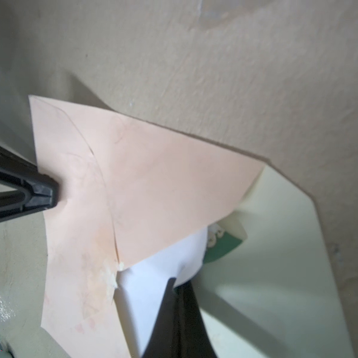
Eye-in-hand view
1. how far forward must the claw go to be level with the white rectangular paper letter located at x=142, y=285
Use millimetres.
9 mm.
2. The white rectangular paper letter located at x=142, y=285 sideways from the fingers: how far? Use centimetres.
Left by 1.7 cm.
